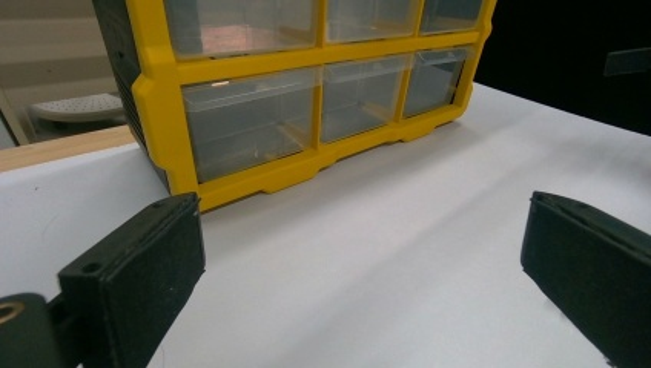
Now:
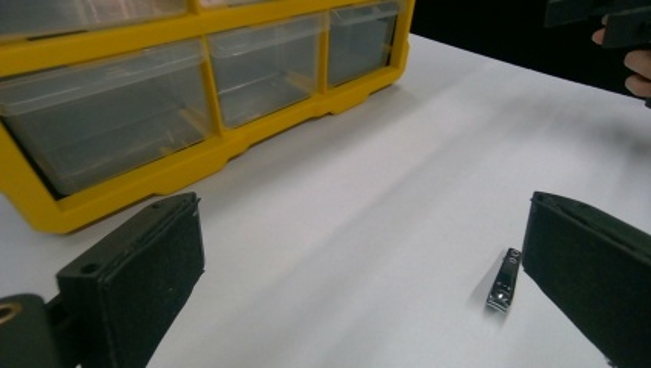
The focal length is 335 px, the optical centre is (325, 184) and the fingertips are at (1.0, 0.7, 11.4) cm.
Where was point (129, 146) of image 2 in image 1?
[242, 150]
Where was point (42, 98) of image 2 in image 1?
[213, 101]
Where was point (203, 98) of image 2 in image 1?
[308, 116]
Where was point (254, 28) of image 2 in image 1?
[358, 62]
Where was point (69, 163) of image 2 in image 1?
[209, 156]
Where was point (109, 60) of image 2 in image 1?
[257, 77]
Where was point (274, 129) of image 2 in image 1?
[357, 148]
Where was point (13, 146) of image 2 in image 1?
[187, 135]
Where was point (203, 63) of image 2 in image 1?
[317, 86]
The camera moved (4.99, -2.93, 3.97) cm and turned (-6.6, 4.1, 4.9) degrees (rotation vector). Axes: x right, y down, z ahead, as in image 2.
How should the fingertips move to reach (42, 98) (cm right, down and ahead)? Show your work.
Match in image 1: (213, 101)
Lens distortion: small
Without the rotation = (213, 101) rotated by (6.6, -4.1, -4.9) degrees = (172, 67)
Parallax in x = 172 - 42 = 130 px
Pixels from centre = 172 - 325 = -153 px
Depth = (focal length * move right - pixels from centre * move ahead) / parallax = (335 * 4.99 - (-153) * 3.97) / 130 = (1671.65 - (-607.41)) / 130 = 2279.06 / 130 = 17.5 cm
Right of the camera ≈ -15.0 cm
Down from the camera ≈ -4.5 cm
Offset = (right, down, depth) - fingertips = (-15.0, -4.5, 17.5) - (1.0, 0.7, 11.4) = (-16.0, -5.2, 6.1) cm
Between the fingers? no
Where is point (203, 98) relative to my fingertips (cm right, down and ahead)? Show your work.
Match in image 1: (308, 116)
Lens distortion: small
Without the rotation = (308, 116) rotated by (6.6, -4.1, -4.9) degrees = (275, 77)
Parallax in x = 275 - 203 = 72 px
Pixels from centre = 275 - 325 = -50 px
Depth = (focal length * move right - pixels from centre * move ahead) / parallax = (335 * 4.99 - (-50) * 3.97) / 72 = (1671.65 - (-198.5)) / 72 = 1870.15 / 72 = 26.0 cm
Right of the camera = (x - centre x) * depth / focal length = (203 - 325) * 26.0 / 335 = -9.5 cm
Down from the camera = (y - centre y) * depth / focal length = (98 - 184) * 26.0 / 335 = -6.7 cm
Offset = (right, down, depth) - fingertips = (-9.5, -6.7, 26.0) - (1.0, 0.7, 11.4) = (-10.5, -7.4, 14.6) cm
Between the fingers? no
